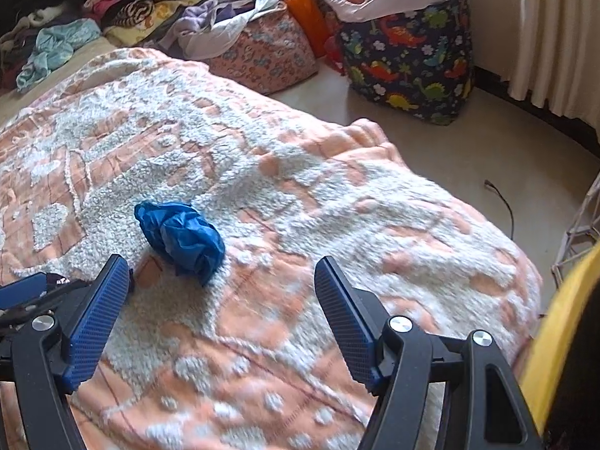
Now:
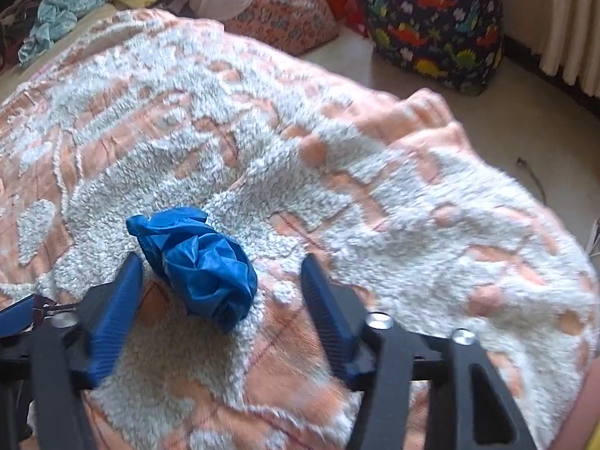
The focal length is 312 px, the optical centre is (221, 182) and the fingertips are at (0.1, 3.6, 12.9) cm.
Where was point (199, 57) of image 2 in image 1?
[186, 94]
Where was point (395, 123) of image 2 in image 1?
[334, 144]
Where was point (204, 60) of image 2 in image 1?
[191, 98]
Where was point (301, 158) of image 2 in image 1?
[259, 170]
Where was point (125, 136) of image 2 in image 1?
[127, 155]
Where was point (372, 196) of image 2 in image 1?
[311, 194]
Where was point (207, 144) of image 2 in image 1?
[192, 161]
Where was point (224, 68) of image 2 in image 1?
[206, 104]
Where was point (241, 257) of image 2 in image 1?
[214, 231]
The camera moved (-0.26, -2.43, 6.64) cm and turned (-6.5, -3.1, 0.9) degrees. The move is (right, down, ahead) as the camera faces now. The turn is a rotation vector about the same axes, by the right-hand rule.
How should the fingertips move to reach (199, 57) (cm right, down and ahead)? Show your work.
Same point in image 1: (186, 94)
Lens distortion: small
Corrected for the turn = (186, 94) rotated by (6.5, 3.1, -0.9) degrees = (200, 55)
Shift in y = 55 - 57 = -2 px, too small to triangulate
Estimated depth ≈ 29.3 cm
Right of the camera ≈ -2.2 cm
Down from the camera ≈ -12.5 cm
From the fingertips = (right, down, depth) - fingertips = (-2.2, -12.5, 29.3) - (0.1, 3.6, 12.9) = (-2.3, -16.1, 16.4) cm
Between the fingers? no
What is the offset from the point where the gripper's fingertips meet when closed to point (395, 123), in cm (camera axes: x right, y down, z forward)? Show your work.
Same point in image 1: (334, 144)
Lens distortion: too large to triangulate
Estimated depth ≈ 16.9 cm
Right of the camera ≈ 10.8 cm
Down from the camera ≈ -3.6 cm
From the fingertips = (right, down, depth) - fingertips = (10.8, -3.6, 16.9) - (0.1, 3.6, 12.9) = (10.7, -7.2, 4.0) cm
Between the fingers? no
